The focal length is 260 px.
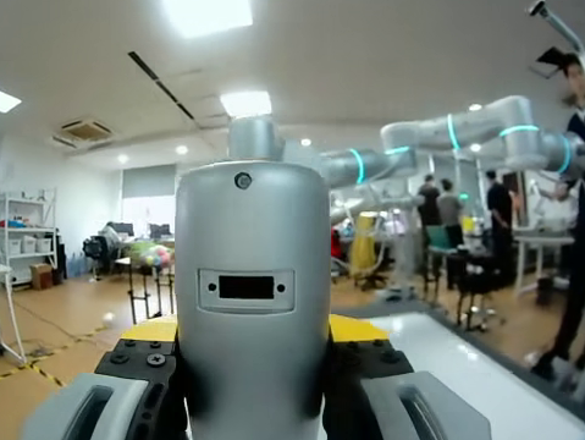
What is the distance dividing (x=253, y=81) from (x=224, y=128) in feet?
4.65

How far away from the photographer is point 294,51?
212.5cm

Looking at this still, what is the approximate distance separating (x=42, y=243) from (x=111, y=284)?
1482mm

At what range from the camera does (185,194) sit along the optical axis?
0.07m

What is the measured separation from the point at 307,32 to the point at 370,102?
1668 millimetres

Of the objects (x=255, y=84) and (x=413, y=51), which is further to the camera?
(x=255, y=84)

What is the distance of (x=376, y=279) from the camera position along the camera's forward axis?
4.03 m

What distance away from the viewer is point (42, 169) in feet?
9.57

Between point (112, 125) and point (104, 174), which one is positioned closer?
point (112, 125)

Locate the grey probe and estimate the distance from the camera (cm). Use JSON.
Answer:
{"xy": [253, 308], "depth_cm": 6.8}

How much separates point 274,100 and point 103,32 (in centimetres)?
226.9

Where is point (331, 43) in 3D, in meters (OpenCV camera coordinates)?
(0.420, -1.630, 1.996)

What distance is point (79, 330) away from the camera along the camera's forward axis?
1709 millimetres

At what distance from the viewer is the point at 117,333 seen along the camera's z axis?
189.8 centimetres

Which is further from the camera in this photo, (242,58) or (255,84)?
(255,84)

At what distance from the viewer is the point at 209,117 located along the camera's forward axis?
3.46 metres

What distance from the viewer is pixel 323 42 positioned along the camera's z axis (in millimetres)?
1982

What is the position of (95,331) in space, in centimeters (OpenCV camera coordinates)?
(-184.8, 113.7, 179.8)
